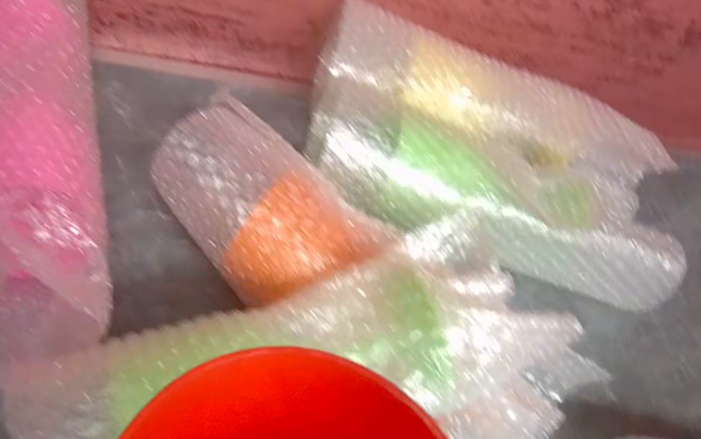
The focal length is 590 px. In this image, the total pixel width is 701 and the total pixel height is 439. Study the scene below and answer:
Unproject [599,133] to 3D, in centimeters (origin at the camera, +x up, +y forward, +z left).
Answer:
(6.4, 55.1, -20.9)

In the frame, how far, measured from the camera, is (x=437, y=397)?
0.31 metres

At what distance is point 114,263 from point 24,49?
13.9 cm

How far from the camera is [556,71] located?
655 mm

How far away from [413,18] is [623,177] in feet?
0.75

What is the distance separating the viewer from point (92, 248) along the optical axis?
1.011 feet

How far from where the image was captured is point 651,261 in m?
0.50

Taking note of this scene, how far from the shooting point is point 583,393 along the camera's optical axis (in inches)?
19.34

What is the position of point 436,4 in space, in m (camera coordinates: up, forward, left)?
(0.174, 0.562, -0.071)

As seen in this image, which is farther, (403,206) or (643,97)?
(643,97)

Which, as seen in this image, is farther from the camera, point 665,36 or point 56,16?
point 665,36

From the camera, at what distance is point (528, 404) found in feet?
1.16

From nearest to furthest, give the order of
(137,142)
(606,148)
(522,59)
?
(137,142) → (606,148) → (522,59)

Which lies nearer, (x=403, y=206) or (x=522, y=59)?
(x=403, y=206)

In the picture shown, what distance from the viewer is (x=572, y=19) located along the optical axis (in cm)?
60.7

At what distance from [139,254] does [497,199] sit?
10.42 inches

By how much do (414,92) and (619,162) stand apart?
196 mm

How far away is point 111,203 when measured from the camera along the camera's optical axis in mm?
421

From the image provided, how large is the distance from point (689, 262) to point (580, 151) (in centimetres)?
20.0

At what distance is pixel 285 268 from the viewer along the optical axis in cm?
36.5

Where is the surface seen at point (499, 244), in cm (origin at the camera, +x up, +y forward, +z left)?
(-2.1, 48.4, -11.2)

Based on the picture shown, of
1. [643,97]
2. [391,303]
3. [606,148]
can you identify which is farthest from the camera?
[643,97]

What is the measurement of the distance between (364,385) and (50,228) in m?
0.26
